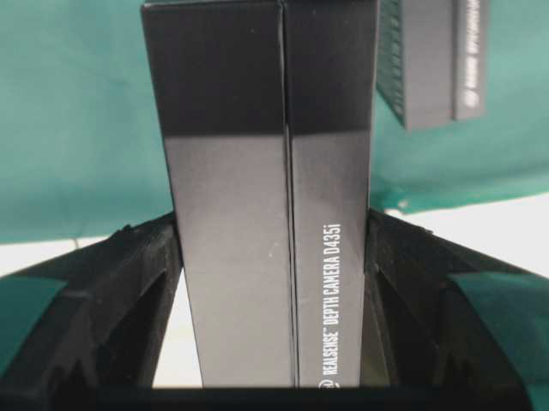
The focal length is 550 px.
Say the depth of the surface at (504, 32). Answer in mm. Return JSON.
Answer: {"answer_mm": 434}
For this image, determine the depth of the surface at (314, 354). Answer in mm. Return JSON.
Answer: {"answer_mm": 171}
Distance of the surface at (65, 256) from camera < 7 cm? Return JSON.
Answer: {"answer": false}
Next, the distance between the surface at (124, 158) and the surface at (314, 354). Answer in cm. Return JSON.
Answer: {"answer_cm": 32}
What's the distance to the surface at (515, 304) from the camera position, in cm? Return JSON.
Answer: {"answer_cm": 9}
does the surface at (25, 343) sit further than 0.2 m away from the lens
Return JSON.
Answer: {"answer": false}
